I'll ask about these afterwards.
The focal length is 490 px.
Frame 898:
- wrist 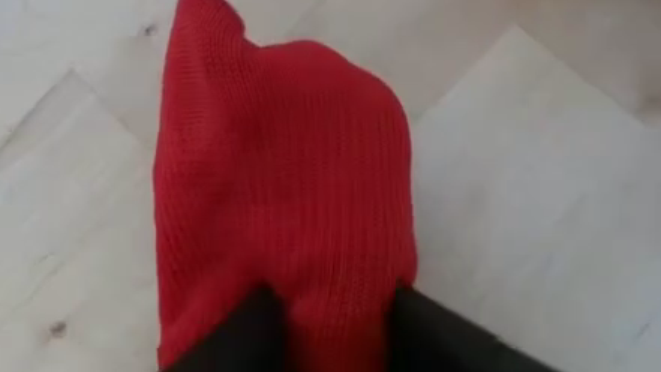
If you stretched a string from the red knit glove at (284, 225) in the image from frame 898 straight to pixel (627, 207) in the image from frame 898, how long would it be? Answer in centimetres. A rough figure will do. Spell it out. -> Ten centimetres.
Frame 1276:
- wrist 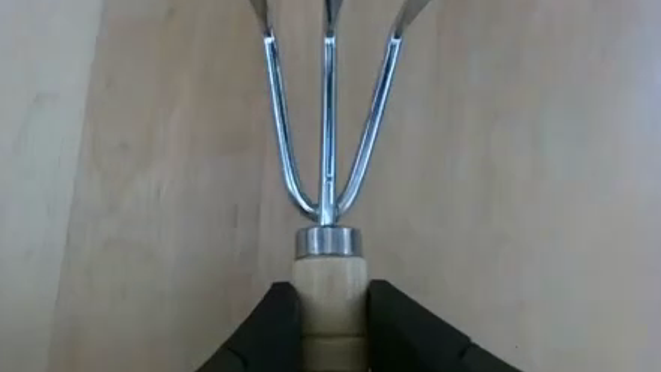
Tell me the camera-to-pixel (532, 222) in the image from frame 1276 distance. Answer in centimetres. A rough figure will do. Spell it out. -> Fourteen centimetres.
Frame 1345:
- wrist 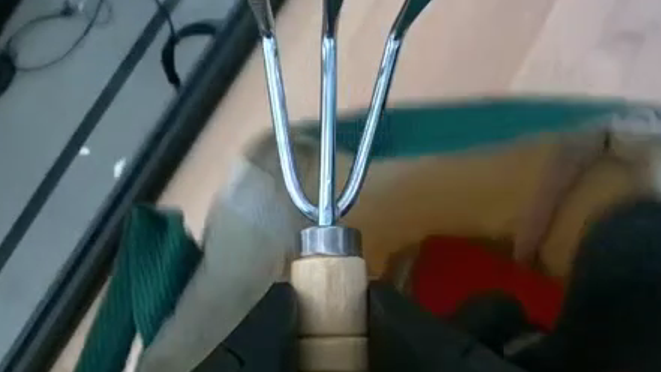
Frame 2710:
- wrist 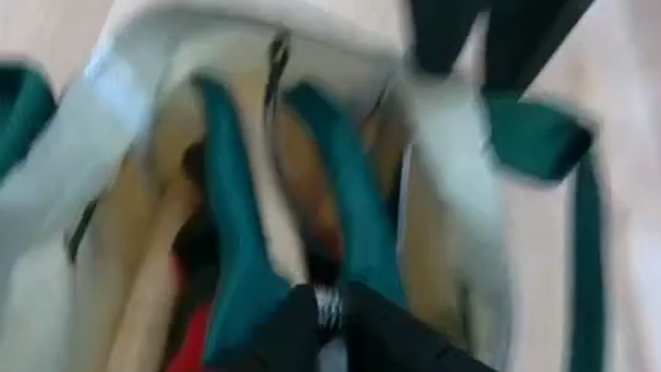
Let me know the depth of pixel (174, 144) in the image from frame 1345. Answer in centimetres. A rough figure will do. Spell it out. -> Thirty centimetres.
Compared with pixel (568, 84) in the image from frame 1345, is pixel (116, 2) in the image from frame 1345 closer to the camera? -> No.
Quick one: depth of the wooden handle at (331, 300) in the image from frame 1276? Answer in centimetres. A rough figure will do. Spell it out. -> Ten centimetres.
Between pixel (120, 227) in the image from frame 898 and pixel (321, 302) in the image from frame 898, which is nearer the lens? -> Pixel (321, 302) in the image from frame 898.
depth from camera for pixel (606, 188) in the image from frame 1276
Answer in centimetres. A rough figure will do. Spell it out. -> Fifteen centimetres.
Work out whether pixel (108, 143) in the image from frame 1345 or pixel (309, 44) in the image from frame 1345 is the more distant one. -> Pixel (108, 143) in the image from frame 1345.
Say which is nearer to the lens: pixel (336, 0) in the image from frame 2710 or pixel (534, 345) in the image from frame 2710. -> Pixel (534, 345) in the image from frame 2710.
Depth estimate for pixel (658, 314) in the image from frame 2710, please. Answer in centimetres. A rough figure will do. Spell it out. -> Twenty-nine centimetres.
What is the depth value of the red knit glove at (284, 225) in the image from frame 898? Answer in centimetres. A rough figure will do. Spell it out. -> Nine centimetres.
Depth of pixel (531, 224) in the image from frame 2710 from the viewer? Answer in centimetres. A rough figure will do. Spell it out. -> Thirty centimetres.
